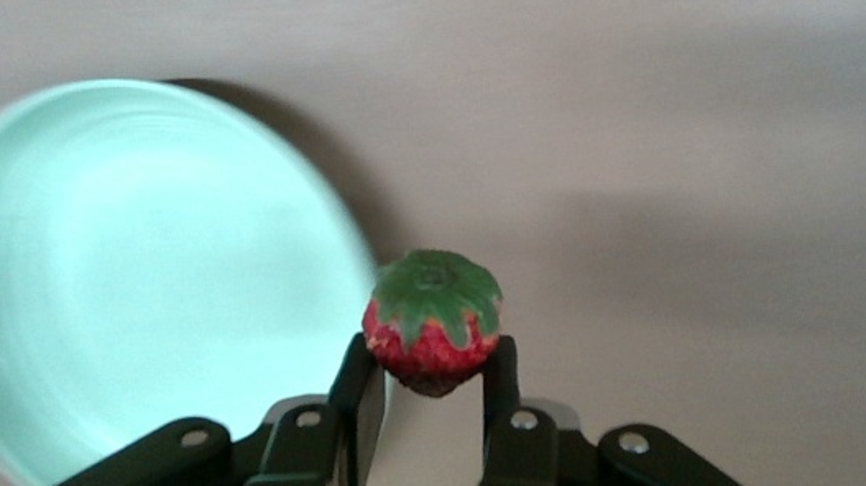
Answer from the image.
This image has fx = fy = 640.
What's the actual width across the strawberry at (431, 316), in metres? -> 0.029 meters.
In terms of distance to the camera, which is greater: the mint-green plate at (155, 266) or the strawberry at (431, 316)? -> The mint-green plate.
